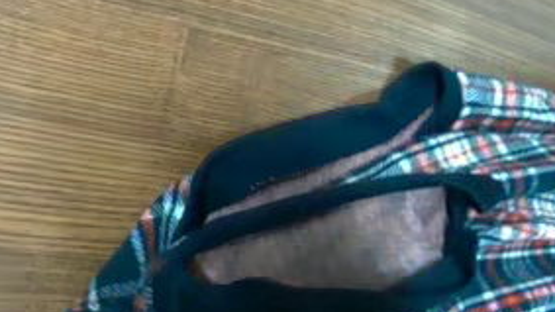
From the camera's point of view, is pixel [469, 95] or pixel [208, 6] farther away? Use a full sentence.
Comparing how far pixel [208, 6] and pixel [469, 95] are from the camera, the farther is pixel [469, 95].
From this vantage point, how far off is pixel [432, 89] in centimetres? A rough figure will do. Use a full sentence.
In camera coordinates, pixel [432, 89] has a depth of 32 cm.
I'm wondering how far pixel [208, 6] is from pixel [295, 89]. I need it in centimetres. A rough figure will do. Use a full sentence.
A string stretched from pixel [295, 89] to pixel [208, 6] would measure 5 cm.
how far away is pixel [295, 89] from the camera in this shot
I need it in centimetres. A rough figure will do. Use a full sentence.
From where the picture was taken, pixel [295, 89] is about 29 cm away.
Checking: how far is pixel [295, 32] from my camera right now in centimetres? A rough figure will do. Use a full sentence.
Looking through the camera, pixel [295, 32] is about 29 cm away.
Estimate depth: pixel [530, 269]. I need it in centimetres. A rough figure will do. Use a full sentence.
From where the picture was taken, pixel [530, 269] is about 35 cm away.
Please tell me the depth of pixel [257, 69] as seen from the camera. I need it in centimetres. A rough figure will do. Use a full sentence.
From the lens, pixel [257, 69] is about 28 cm away.
